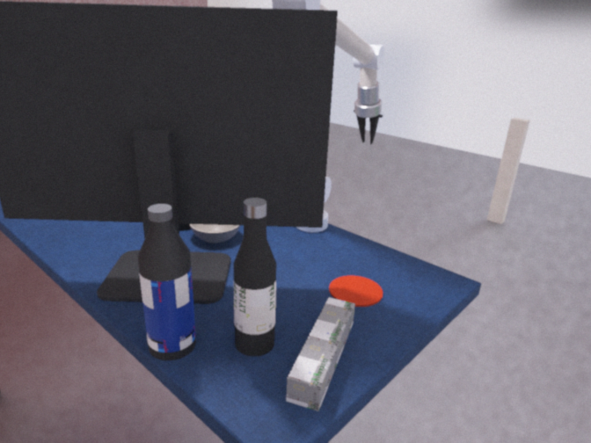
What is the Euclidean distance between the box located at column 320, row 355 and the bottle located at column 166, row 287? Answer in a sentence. The Euclidean distance from the box located at column 320, row 355 to the bottle located at column 166, row 287 measures 8.8 inches.
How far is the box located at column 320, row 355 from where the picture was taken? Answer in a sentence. The distance between the lens and the box located at column 320, row 355 is 23.8 inches.
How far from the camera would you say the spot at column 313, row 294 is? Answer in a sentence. Seen from the camera, the spot at column 313, row 294 lies at a depth of 31.8 inches.
